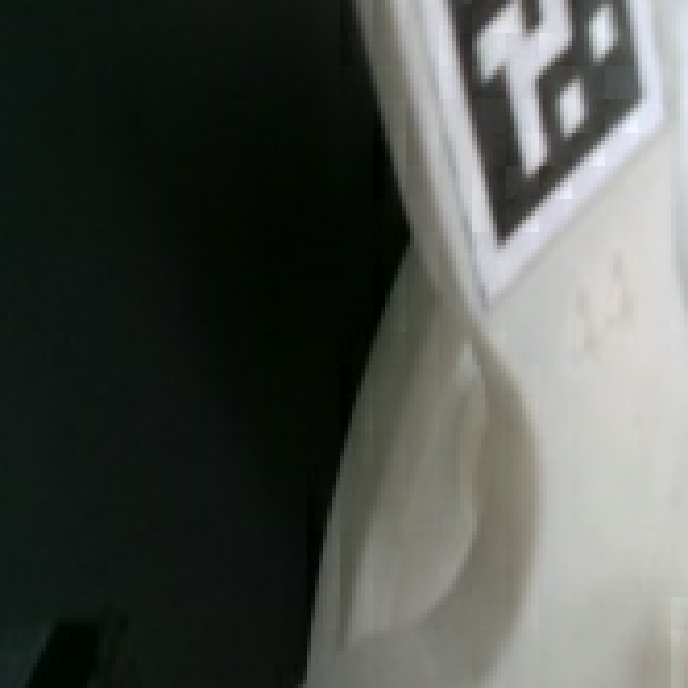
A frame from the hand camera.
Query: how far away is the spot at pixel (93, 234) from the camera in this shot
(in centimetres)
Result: About 10.3cm
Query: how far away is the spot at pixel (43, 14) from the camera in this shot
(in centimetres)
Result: About 9.8cm
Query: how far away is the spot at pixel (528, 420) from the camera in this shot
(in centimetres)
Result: About 7.2cm
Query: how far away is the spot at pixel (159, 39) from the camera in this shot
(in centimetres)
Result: About 10.2cm
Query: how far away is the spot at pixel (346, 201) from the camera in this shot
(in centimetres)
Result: About 11.2cm
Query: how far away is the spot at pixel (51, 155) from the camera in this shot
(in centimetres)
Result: About 10.0cm
